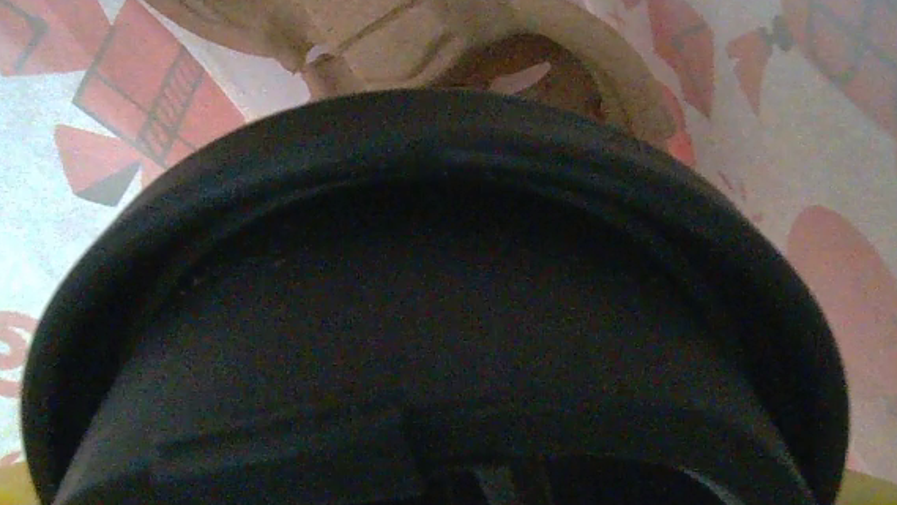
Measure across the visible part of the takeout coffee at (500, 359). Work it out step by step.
Real span ~ 8.5 cm
Opposite edges: (29, 359), (839, 359)
Span in the image = 839 - 29 = 810 px
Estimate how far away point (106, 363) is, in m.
0.069
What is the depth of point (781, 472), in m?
0.054
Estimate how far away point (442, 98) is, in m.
0.065
